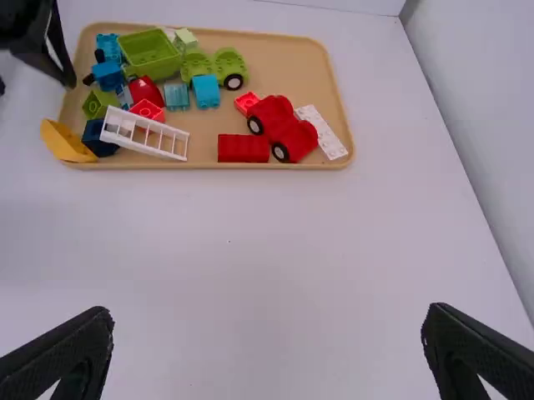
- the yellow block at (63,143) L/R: Left.
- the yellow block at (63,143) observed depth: 35cm.
